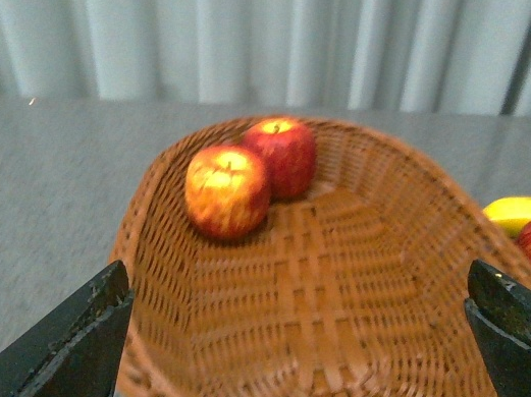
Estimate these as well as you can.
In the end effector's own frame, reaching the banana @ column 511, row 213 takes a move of 21.5 cm to the right, 13.0 cm down and 21.2 cm forward.
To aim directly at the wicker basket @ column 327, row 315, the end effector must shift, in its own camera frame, down.
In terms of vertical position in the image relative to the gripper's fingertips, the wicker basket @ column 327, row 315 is further down.
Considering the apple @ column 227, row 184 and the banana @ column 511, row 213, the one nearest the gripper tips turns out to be the apple.
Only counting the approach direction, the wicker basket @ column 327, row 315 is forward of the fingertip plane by 11.0 cm.
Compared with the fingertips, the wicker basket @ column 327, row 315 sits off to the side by 4.0 cm to the right.
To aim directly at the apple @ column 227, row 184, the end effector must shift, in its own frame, down.
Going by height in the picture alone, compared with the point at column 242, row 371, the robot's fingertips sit higher.
